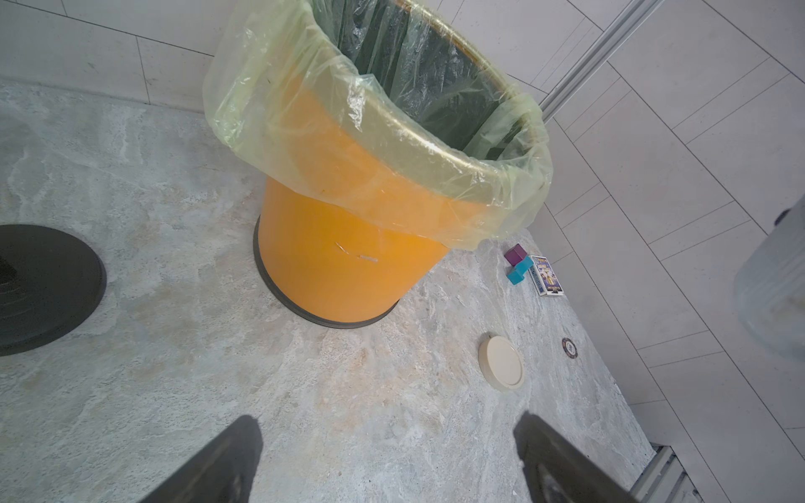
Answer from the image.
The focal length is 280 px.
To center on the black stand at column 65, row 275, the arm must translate left.
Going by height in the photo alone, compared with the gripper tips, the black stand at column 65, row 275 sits higher.
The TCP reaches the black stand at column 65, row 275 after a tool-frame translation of 29.8 cm to the left, 3.7 cm down and 16.3 cm forward.
